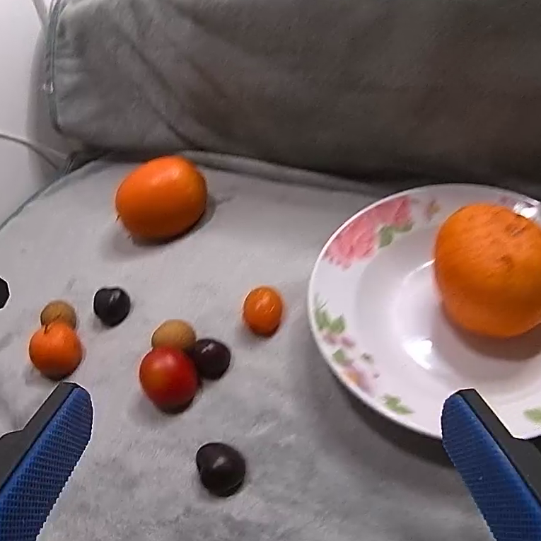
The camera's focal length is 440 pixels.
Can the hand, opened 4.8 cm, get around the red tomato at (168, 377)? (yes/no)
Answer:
yes
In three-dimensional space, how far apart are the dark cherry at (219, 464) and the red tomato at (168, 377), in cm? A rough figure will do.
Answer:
6 cm
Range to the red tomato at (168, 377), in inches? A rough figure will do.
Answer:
9 in
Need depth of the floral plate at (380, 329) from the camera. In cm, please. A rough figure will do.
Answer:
23 cm
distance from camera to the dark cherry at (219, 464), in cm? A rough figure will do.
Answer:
18 cm
